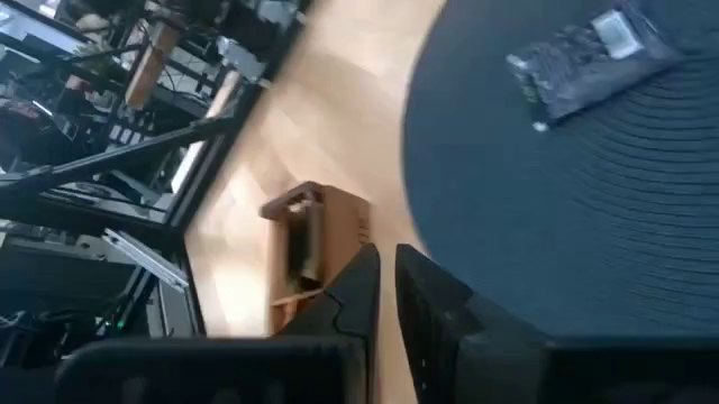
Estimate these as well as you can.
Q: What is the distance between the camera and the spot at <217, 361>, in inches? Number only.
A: 1.4
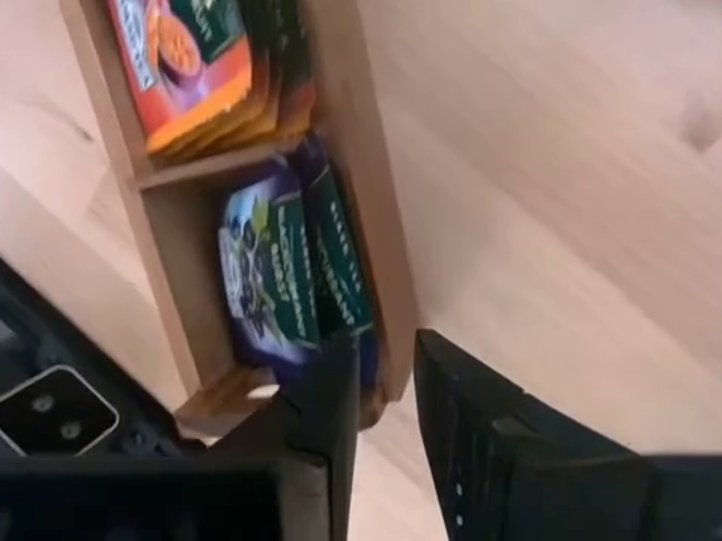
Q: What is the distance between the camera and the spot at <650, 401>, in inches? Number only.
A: 7.1
